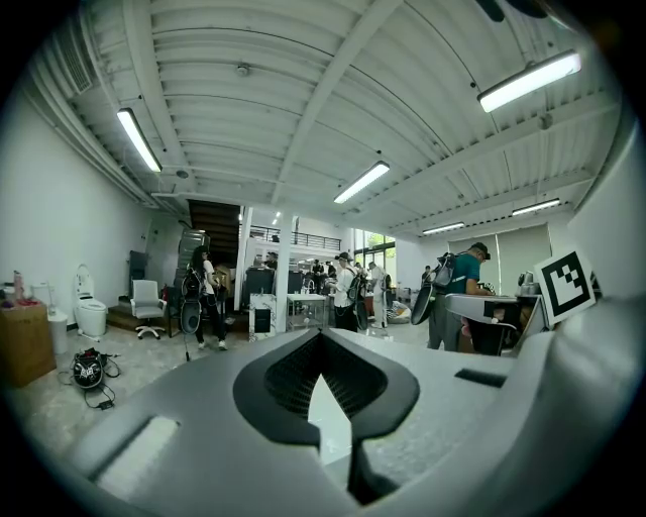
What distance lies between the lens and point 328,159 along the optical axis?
1.920m

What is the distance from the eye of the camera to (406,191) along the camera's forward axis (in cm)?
219.7

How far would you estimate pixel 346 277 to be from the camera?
2.248m

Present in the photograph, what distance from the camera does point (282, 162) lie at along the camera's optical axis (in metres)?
1.988

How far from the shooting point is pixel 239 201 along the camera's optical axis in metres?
2.736

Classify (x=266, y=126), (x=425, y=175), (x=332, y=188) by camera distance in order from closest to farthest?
1. (x=266, y=126)
2. (x=425, y=175)
3. (x=332, y=188)

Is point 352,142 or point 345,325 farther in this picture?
point 345,325

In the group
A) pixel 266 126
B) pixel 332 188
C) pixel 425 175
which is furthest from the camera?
pixel 332 188

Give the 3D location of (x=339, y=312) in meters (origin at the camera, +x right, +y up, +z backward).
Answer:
(0.291, -0.897, -2.265)

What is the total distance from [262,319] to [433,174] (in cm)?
353.4

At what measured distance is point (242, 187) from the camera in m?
2.603

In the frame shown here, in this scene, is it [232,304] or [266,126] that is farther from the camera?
[232,304]

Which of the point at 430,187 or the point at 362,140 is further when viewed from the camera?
the point at 430,187

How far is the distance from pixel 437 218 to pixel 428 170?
6.806 ft

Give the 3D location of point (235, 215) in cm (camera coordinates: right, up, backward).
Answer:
(-205.4, 96.2, -328.6)

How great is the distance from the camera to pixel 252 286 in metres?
2.964

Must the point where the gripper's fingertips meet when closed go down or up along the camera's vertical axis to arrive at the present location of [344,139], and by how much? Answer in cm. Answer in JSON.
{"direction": "up", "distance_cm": 146.4}

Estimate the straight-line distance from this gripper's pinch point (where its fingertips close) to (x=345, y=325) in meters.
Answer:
2.402

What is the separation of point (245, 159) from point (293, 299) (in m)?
2.533

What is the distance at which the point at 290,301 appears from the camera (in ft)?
9.893

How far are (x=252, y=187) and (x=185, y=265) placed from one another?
205.0 centimetres

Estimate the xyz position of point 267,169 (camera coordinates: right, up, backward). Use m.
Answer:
(-0.842, 1.373, -2.130)

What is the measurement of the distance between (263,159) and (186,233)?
2.203 meters

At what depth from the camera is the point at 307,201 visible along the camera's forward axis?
3.194 m

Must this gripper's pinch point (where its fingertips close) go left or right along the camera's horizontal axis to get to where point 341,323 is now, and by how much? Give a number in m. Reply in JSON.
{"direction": "right", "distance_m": 0.318}

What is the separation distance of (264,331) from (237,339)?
49.0cm

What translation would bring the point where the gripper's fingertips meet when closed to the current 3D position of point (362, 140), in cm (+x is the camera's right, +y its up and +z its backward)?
(50.2, 145.6, -143.6)
